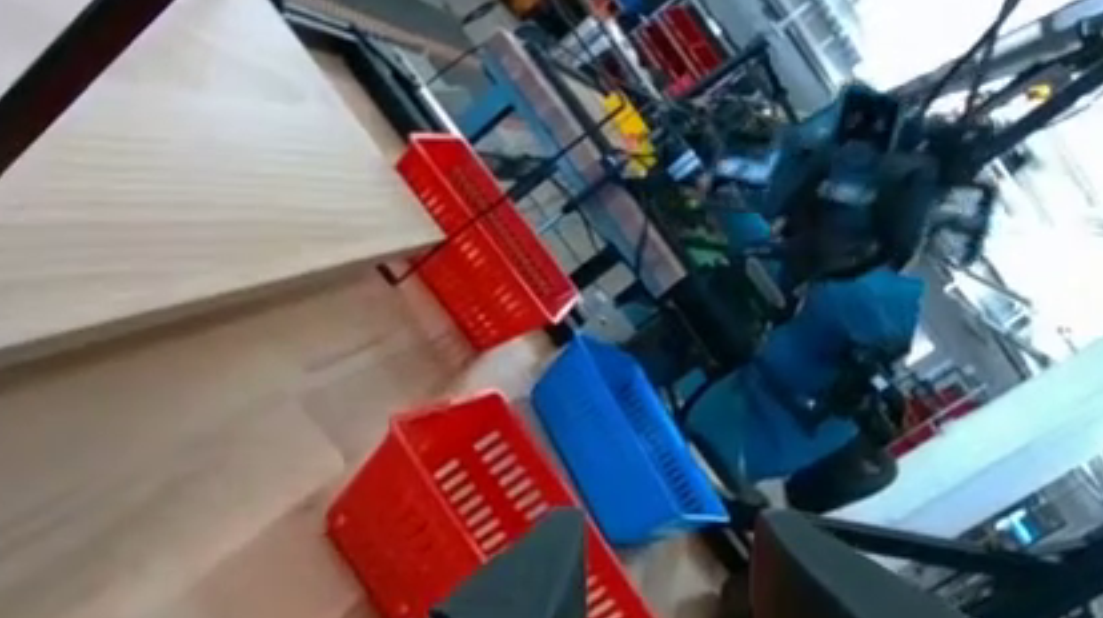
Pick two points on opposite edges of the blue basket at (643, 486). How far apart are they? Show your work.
Actual span ≈ 14.8 cm
Edges: (565, 353), (670, 532)
Span in the image = √((670 − 565)² + (532 − 353)²) = 208 px
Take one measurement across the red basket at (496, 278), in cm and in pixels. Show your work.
Actual span ≈ 14.3 cm
Edges: (405, 155), (533, 328)
Span in the image = √((533 − 405)² + (328 − 155)²) = 215 px
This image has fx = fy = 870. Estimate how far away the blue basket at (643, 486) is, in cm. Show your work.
Depth = focal length × actual span / span in the image = 870 × 14.8 / 208 = 61.9 cm
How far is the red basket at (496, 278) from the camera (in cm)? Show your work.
Depth = focal length × actual span / span in the image = 870 × 14.3 / 215 = 57.9 cm
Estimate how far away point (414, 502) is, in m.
0.331
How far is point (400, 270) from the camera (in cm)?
56.8
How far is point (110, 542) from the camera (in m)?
0.262
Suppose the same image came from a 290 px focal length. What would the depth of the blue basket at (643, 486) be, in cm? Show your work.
Depth = focal length × actual span / span in the image = 290 × 14.8 / 208 = 20.6 cm
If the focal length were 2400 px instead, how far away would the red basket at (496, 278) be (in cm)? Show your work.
Depth = focal length × actual span / span in the image = 2400 × 14.3 / 215 = 159.6 cm
